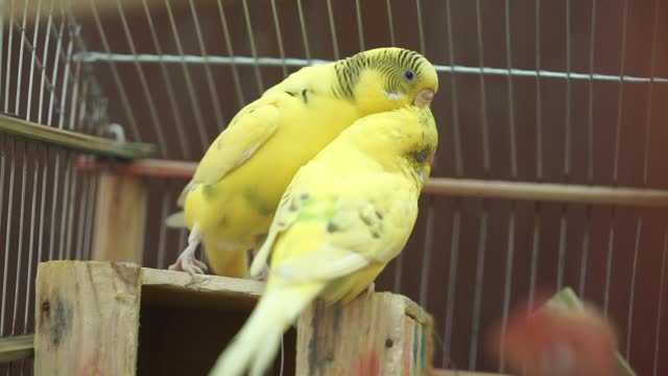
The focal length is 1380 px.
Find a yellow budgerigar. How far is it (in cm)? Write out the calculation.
Position in the image: (284, 148)
Opposite edges: (169, 267), (399, 48)
Size in pixels = sqrt((399 - 169)**2 + (267 - 48)**2) = 318 px
True size ~ 11.5 cm
Depth = focal length * true size / size in pixels = 1380 * 11.5 / 318 = 49.9 cm
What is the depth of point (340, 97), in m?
0.50
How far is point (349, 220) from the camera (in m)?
0.42
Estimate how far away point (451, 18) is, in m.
0.63
